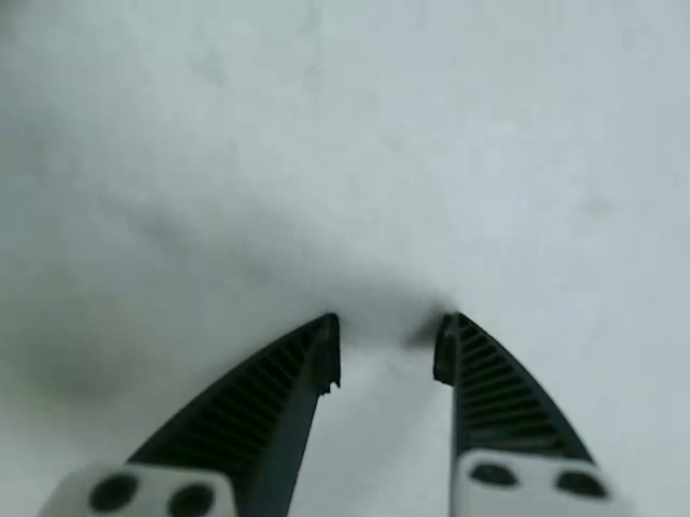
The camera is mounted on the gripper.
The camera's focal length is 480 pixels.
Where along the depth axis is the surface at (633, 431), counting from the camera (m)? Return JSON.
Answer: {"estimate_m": 0.165}
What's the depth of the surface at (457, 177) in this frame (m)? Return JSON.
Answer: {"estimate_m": 0.132}
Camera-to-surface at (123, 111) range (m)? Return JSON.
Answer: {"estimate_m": 0.123}
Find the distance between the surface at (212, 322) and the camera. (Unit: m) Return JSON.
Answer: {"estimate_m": 0.145}
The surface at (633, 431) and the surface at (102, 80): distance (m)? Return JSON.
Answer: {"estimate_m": 0.192}
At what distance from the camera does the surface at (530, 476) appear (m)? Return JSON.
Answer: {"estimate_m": 0.073}
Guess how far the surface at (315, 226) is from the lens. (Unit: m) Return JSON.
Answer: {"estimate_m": 0.136}
